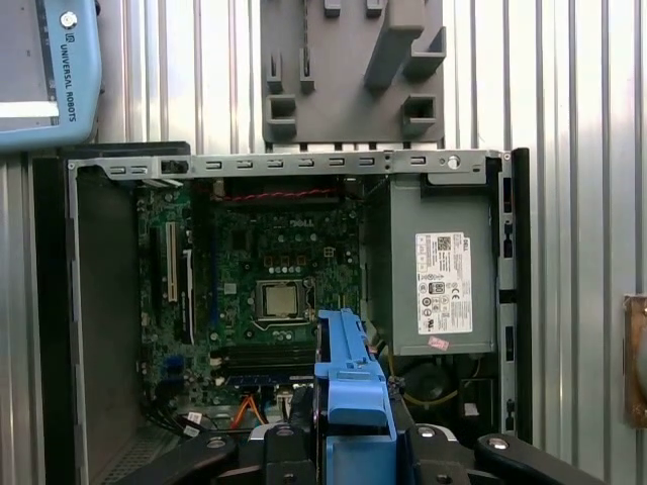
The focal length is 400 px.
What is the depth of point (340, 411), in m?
0.121
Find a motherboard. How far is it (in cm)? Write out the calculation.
Pixel: (239, 277)
Edges: (140, 296), (359, 292)
Span in pixels = √((359 − 140)² + (296 − 292)²) = 219 px
Actual span ≈ 24.2 cm
Distance = focal length × actual span ÷ span in pixels = 400 × 24.2 ÷ 219 = 44.2 cm
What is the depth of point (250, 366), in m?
0.435
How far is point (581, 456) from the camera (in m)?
0.474
